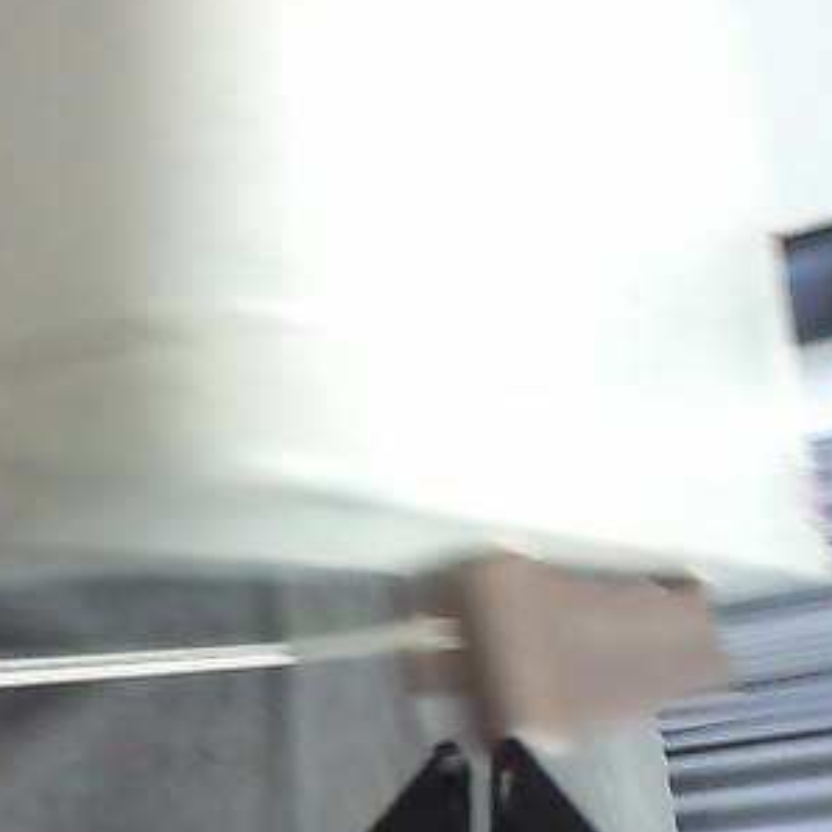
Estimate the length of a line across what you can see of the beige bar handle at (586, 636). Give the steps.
Real span: about 2.5 cm
Endpoints: (572, 567), (605, 728)
Span in the image = sqrt((605 - 572)^2 + (728 - 567)^2) = 164 px
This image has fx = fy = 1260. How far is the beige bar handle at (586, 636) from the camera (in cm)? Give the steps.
Depth = focal length * real span / span in the image = 1260 * 2.5 / 164 = 19.2 cm
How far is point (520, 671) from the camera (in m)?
0.165
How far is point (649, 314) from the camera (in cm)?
24.3
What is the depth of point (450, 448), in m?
0.149
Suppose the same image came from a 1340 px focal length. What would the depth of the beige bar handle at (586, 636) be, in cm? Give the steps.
Depth = focal length * real span / span in the image = 1340 * 2.5 / 164 = 20.4 cm
